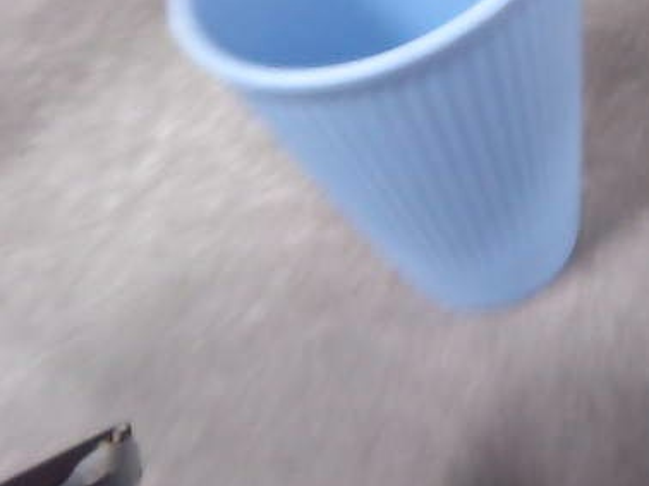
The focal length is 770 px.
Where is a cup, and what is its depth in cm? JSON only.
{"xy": [399, 78], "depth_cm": 13.1}
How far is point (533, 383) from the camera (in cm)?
21.0
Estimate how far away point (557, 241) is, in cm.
20.6
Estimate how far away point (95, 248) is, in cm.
28.7
